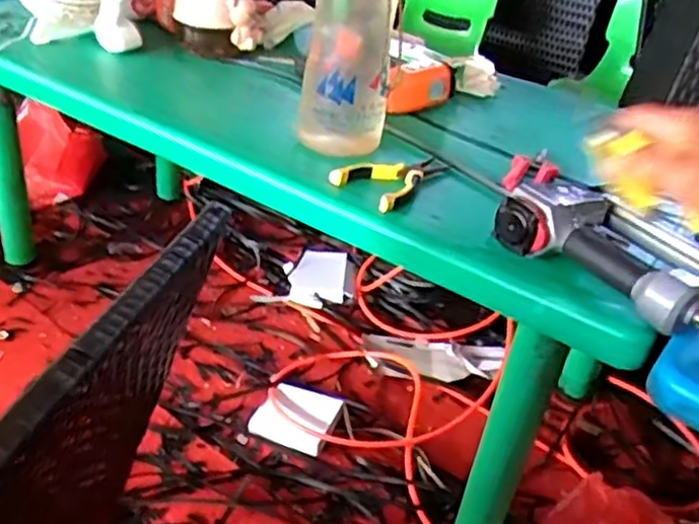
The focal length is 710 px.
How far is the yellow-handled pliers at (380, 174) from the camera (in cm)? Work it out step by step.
Edge pixels: (328, 176), (446, 170)
Real span across the line of sight ~ 13.6 cm
Span in the image = sqrt((446 - 328)**2 + (176 - 170)**2) = 118 px
Depth = focal length * real span / span in the image = 710 * 13.6 / 118 = 81.8 cm
